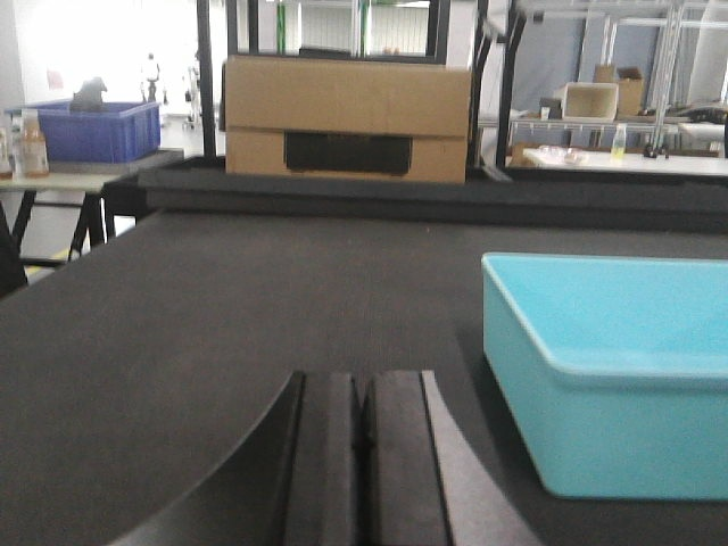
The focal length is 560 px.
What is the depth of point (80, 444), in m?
0.41
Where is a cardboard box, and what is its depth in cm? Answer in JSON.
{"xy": [390, 116], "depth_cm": 108.0}
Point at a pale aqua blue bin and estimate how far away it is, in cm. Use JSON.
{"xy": [607, 347], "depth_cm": 56.7}
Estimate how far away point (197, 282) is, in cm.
73.1
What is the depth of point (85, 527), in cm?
33.2
